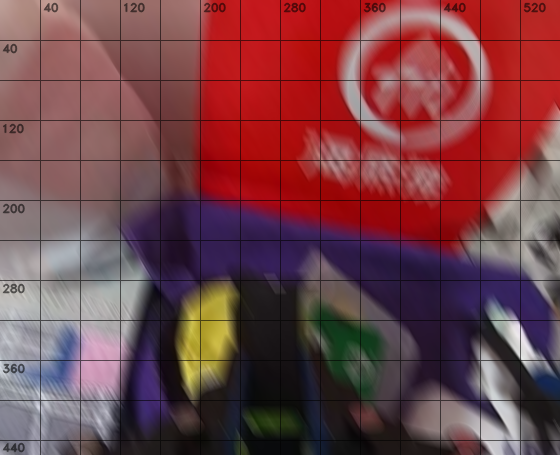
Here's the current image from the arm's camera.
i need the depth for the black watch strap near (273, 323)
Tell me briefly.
Roughly 0.127 meters from the viewpoint.

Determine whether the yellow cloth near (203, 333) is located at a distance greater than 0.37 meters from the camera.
no

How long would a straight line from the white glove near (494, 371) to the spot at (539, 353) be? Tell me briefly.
Roughly 0.083 meters in a straight line.

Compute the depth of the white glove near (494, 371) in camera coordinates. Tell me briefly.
Approximately 0.184 meters.

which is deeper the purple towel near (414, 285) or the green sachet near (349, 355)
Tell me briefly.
The purple towel, I'd say.

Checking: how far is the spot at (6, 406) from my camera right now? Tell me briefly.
Close to 0.127 meters.

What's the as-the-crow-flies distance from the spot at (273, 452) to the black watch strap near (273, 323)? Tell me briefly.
They're about 0.051 meters apart.

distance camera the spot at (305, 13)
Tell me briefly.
It's roughly 0.135 meters from the lens.

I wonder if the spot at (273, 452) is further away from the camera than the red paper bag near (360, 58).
no

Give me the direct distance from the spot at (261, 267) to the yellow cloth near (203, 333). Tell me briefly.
I get 0.075 meters.

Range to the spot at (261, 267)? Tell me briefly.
Estimated at 0.228 meters.

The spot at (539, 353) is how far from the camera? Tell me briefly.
I'd say 0.212 meters.

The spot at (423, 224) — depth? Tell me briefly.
Its depth is about 0.236 meters.

